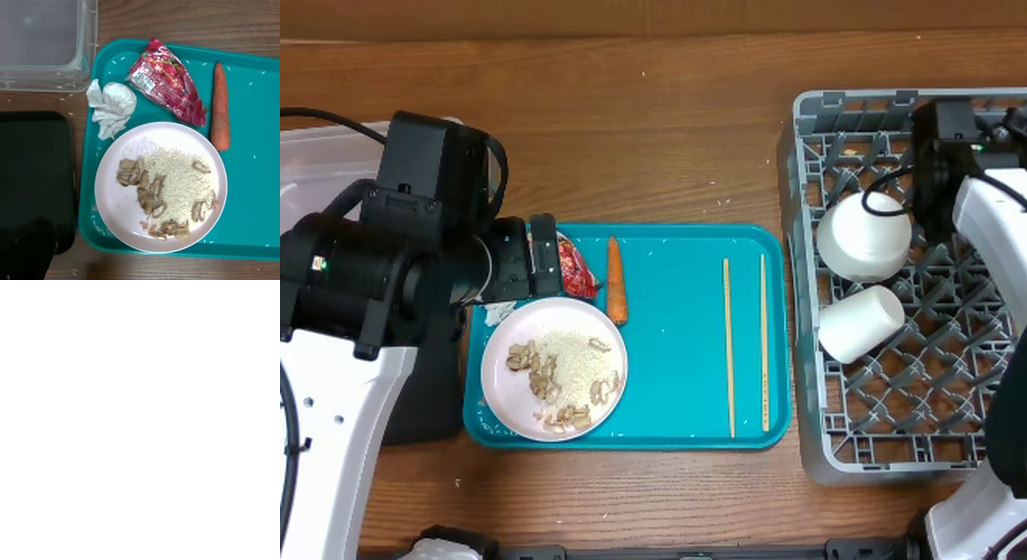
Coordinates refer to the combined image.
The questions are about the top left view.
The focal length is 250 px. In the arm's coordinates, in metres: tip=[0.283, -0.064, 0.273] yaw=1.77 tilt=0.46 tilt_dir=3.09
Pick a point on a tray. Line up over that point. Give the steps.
Tray: at (269, 101)
Spot straight below the gripper: (152, 162)
Gap right in the picture ≈ 0.179 m
Gap up in the picture ≈ 0.093 m
Picture right, in the arm's axes = (cos(yaw), sin(yaw)) = (cos(1.77), sin(1.77)) = (-0.198, 0.980)
Picture up, in the arm's axes = (-sin(yaw), cos(yaw)) = (-0.980, -0.198)
Move = gap right × picture right + gap up × picture up = 0.179 × (-0.198, 0.980) + 0.093 × (-0.980, -0.198) = (-0.127, 0.157) m
Goal = tip + move = (0.283, -0.064) + (-0.127, 0.157) = (0.156, 0.093) m
Distance to move = √((-0.127)² + 0.157²) = 0.202 m
Lined up to begin with (within 0.02 m)? 0.202 ≥ 0.02, so no
